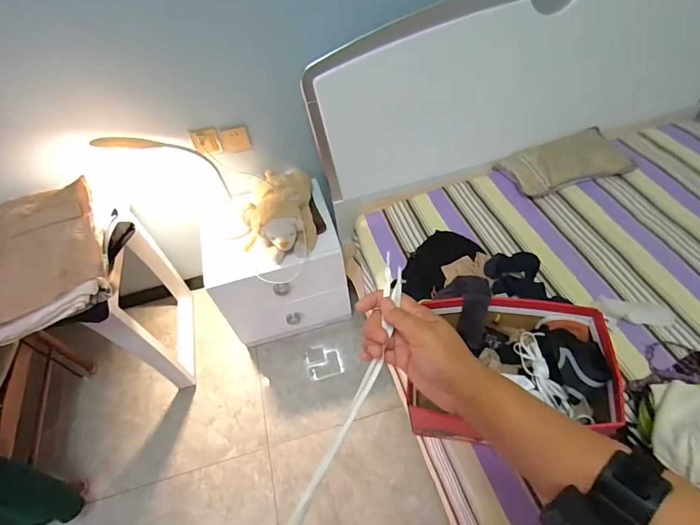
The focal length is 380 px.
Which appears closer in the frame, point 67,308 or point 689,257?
point 67,308

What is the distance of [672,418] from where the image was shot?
29.79 inches

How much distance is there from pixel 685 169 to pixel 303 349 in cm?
159.9

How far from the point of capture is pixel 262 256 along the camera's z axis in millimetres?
1274

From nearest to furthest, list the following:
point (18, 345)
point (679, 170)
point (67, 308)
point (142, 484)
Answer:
point (67, 308) → point (18, 345) → point (142, 484) → point (679, 170)

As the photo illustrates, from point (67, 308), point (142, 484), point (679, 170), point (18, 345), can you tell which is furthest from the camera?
point (679, 170)

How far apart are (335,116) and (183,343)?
1.09 meters

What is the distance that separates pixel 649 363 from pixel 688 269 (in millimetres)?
378

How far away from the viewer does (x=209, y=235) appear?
4.312 feet

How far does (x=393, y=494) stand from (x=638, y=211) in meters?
1.26

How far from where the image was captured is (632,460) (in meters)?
0.29

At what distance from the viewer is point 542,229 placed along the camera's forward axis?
1285mm

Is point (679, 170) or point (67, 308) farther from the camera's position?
point (679, 170)

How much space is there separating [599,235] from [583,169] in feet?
0.92

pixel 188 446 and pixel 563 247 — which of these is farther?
pixel 188 446

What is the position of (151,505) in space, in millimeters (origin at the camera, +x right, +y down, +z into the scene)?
(-644, 788, 1244)

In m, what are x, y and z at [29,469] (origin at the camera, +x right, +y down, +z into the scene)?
(-0.912, 0.588, 1.092)

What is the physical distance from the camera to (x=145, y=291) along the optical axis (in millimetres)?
1611

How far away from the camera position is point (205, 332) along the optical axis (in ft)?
5.36

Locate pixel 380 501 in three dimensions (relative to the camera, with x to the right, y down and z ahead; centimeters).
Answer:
(9.8, 76.7, 123.1)

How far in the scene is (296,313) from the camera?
4.829 ft

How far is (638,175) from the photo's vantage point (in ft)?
4.57

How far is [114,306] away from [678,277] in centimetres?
162.6
